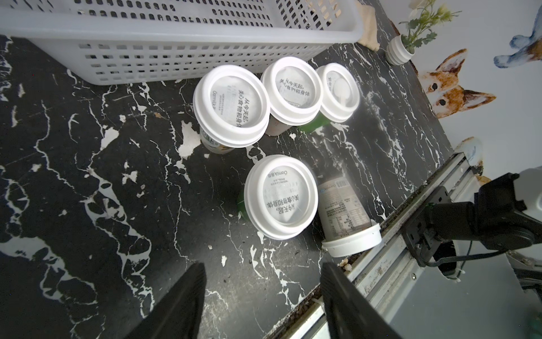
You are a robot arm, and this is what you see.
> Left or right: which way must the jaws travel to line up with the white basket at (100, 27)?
Left.
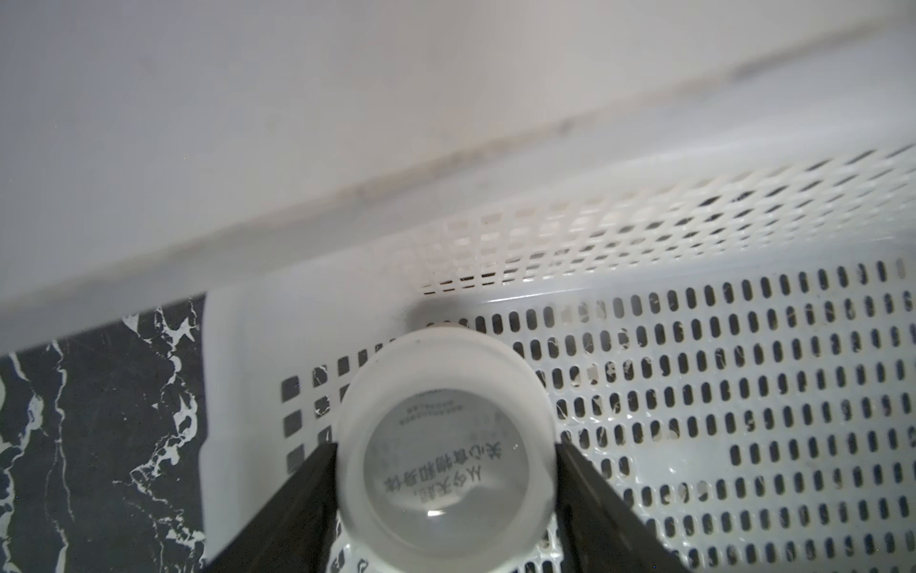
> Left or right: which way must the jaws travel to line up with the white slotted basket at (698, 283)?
Right.
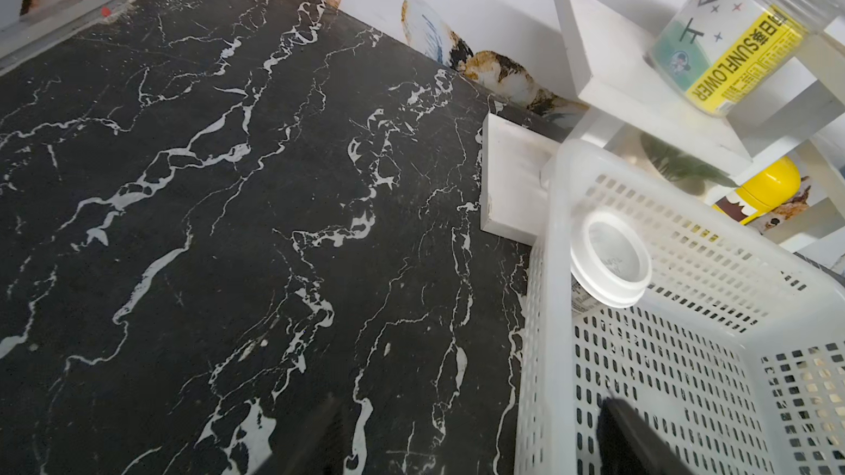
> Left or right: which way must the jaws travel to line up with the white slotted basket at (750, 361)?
Right.
